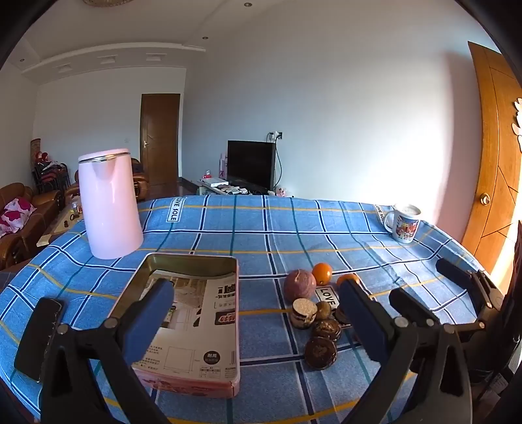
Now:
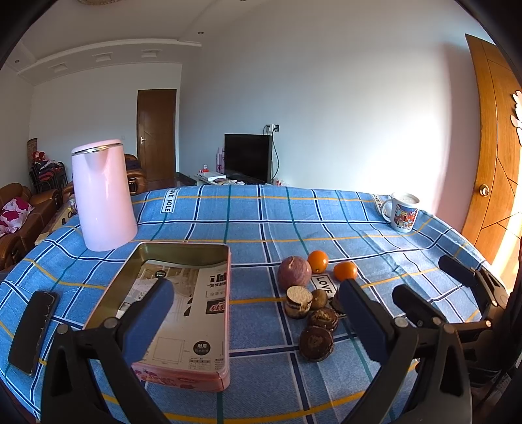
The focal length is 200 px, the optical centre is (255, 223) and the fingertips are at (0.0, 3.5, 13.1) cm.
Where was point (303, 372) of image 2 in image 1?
[308, 380]
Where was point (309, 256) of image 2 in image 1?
[314, 268]
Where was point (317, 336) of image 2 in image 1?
[322, 346]
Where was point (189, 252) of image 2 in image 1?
[196, 264]
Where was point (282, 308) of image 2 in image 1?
[287, 318]
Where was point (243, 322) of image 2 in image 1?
[251, 332]
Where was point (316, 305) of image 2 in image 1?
[320, 316]
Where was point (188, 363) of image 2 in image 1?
[199, 371]
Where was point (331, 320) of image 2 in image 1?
[335, 331]
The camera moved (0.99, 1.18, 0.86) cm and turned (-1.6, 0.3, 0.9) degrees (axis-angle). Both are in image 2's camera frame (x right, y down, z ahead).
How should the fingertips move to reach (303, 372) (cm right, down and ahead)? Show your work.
Match in image 1: (308, 380)
Lens distortion: too large to triangulate
Depth by eye ≈ 15.5 cm
Right of the camera ≈ 4.9 cm
Down from the camera ≈ 15.1 cm
Offset = (right, down, depth) - fingertips = (4.9, 15.1, 15.5) - (0.0, 3.5, 13.1) = (4.9, 11.6, 2.4) cm
Is that point where the fingertips would close? no
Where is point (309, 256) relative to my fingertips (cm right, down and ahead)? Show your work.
Match in image 1: (314, 268)
Lens distortion: small
Corrected for the turn = (314, 268) rotated by (1.6, -0.3, -0.9) degrees = (313, 261)
Shift in y = 261 - 256 = 5 px, too small to triangulate
Depth by eye ≈ 31.3 cm
Right of the camera ≈ 8.8 cm
Down from the camera ≈ 5.5 cm
Offset = (right, down, depth) - fingertips = (8.8, 5.5, 31.3) - (0.0, 3.5, 13.1) = (8.8, 2.0, 18.2) cm
Is that point where the fingertips would close? no
